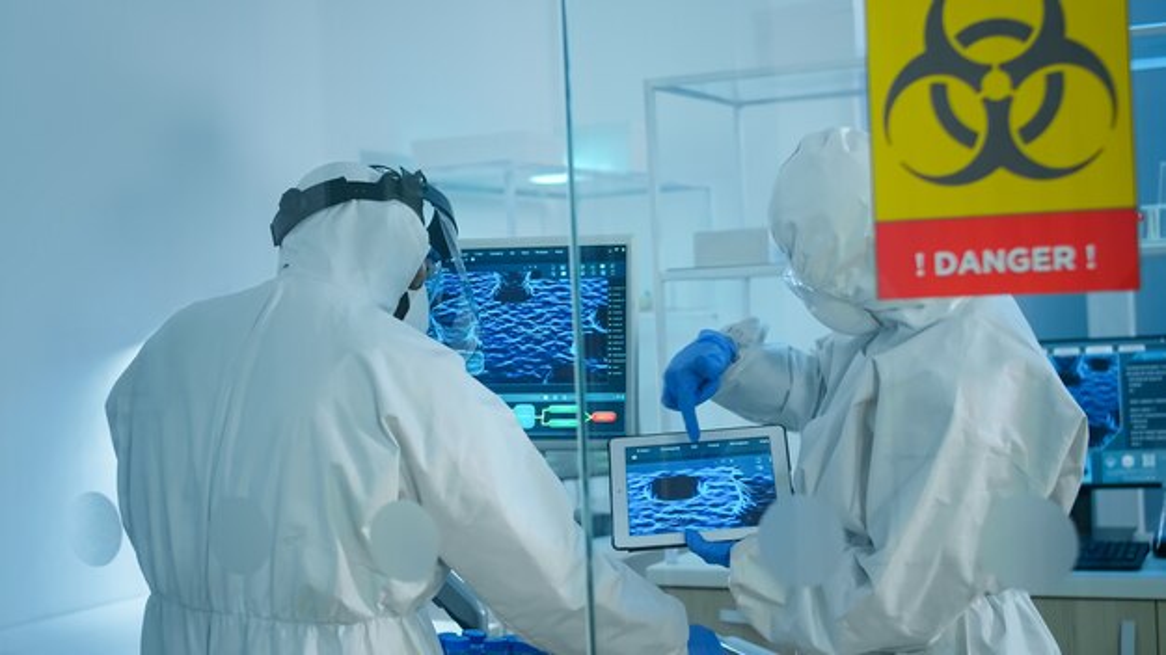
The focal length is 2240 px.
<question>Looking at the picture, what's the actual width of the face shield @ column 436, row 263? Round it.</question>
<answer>roughly 0.2 m</answer>
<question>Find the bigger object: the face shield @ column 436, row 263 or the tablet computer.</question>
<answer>That's the face shield.</answer>
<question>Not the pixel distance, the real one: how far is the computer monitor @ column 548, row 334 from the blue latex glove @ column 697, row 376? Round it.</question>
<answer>Close to 0.7 m.</answer>
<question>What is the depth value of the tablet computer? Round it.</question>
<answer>2.9 m from the camera.</answer>
